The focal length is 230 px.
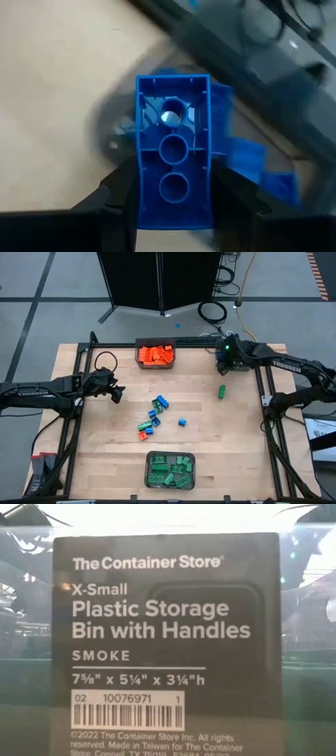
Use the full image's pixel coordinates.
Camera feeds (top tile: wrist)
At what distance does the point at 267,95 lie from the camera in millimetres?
232

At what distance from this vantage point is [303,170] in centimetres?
25.1

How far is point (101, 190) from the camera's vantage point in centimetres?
6.8

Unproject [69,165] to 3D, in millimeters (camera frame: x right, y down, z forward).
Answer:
(-85, 34, 191)

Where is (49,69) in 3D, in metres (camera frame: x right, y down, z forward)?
(-0.107, -0.052, 0.199)

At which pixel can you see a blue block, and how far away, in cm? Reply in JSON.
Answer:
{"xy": [173, 161], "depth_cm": 9.8}

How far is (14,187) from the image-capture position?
0.177 m

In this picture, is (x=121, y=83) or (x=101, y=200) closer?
(x=101, y=200)

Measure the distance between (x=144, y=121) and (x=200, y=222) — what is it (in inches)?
1.95

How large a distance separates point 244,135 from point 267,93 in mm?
48

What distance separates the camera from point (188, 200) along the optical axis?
0.318 feet

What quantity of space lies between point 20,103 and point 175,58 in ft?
0.498

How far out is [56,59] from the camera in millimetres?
202

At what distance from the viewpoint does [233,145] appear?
0.671ft

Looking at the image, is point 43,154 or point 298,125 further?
point 298,125

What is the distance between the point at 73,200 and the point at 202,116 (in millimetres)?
144

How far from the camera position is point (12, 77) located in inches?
7.46

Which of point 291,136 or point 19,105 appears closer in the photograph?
point 19,105
